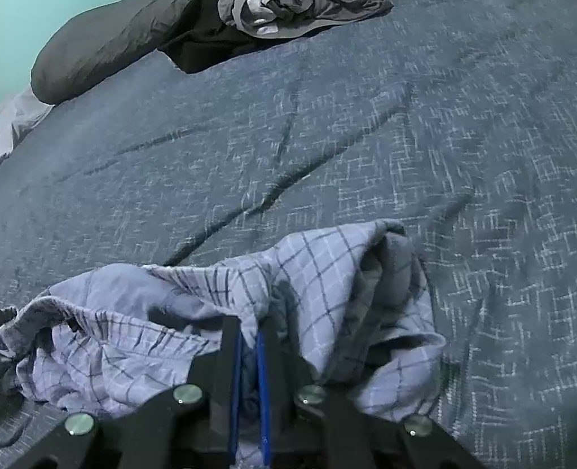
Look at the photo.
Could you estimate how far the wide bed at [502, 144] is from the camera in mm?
200

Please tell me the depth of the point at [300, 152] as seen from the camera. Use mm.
268

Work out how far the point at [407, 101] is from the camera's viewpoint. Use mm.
263

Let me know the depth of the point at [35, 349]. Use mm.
200

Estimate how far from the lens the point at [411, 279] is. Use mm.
161

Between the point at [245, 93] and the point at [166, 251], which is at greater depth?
point at [245, 93]

